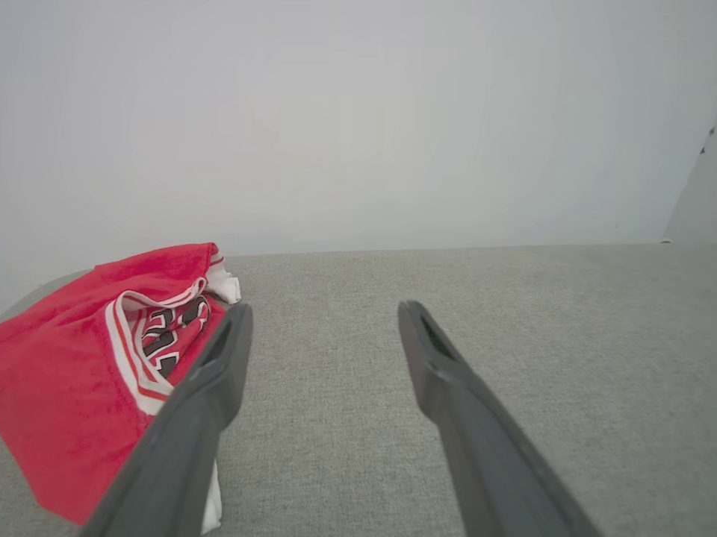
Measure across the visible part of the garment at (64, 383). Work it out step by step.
True span: about 17.9 cm
Edge pixels: (14, 456), (157, 249)
Apparent span = sqrt((157 - 14)^2 + (456 - 249)^2) = 252 px
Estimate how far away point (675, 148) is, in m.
0.607
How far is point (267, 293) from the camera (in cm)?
37.3
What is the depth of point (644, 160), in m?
0.613
